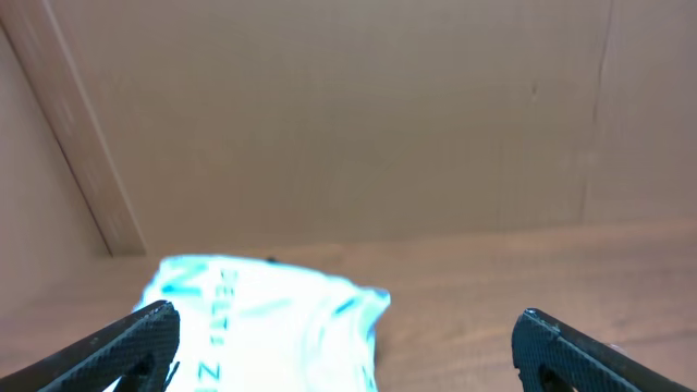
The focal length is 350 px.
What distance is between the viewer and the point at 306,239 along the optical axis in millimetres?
662

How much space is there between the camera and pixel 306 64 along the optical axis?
0.543 m

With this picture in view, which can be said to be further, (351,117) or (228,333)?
(351,117)

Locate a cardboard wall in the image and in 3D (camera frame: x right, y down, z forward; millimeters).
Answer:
(349, 120), at (-1, -124, 575)

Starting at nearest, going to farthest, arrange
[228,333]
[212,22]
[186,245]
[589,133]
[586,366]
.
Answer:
[586,366] < [228,333] < [212,22] < [589,133] < [186,245]

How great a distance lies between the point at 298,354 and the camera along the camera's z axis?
0.852ft

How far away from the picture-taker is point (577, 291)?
45.4 centimetres

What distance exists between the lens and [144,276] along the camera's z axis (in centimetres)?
61.4

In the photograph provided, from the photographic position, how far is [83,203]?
673 millimetres

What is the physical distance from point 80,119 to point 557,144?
2.618ft

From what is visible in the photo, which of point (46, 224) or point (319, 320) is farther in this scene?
point (46, 224)

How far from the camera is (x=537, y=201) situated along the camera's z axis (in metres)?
0.620

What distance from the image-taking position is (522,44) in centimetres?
52.6

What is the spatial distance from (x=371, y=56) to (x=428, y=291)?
1.167ft

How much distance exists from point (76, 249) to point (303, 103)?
51.5cm

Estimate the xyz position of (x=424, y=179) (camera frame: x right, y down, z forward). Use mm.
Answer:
(128, -31, 610)

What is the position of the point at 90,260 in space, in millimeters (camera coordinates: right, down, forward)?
(-509, 125, 689)

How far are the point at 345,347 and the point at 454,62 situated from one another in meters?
0.444
